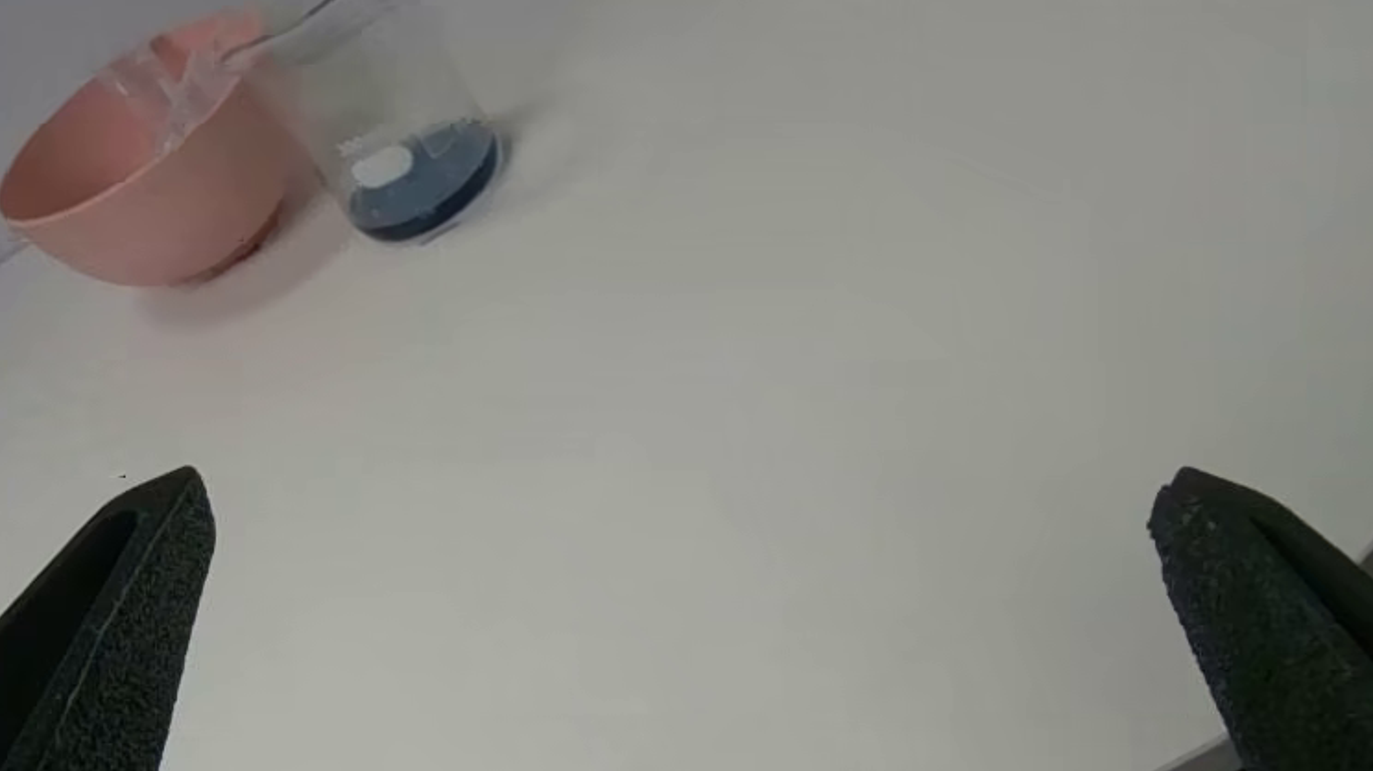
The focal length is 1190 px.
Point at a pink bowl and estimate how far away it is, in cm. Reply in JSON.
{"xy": [150, 222], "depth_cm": 52.6}
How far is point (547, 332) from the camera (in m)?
0.443
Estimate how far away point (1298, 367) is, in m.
0.302
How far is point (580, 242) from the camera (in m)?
0.467
